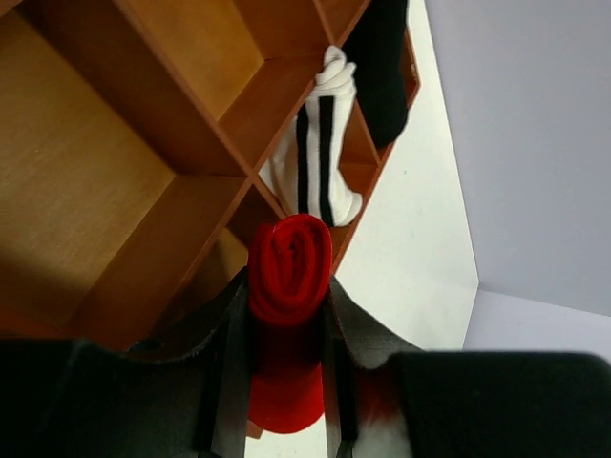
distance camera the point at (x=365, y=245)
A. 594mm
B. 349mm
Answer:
B. 349mm
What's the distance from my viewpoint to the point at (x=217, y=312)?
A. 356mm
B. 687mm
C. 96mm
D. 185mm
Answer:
C. 96mm
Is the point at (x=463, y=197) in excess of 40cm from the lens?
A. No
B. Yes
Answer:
B. Yes
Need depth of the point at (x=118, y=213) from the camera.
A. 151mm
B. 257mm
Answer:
A. 151mm
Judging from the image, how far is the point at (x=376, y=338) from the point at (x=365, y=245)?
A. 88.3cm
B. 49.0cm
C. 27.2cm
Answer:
C. 27.2cm
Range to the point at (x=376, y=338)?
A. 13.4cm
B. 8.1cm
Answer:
B. 8.1cm
